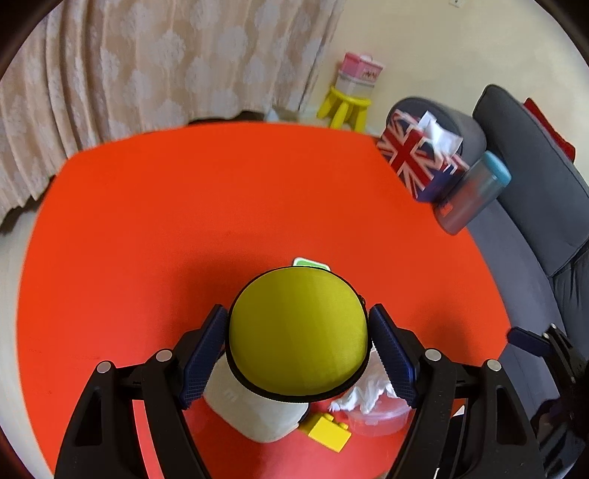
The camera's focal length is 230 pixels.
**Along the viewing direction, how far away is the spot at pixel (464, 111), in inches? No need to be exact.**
It's roughly 34 inches from the lens.

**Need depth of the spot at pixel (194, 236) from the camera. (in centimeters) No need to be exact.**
23 centimeters from the camera.

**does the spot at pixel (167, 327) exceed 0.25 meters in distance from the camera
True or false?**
False

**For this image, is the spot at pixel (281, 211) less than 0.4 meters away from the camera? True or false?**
True

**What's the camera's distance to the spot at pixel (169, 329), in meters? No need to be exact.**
Estimated at 0.17 meters.

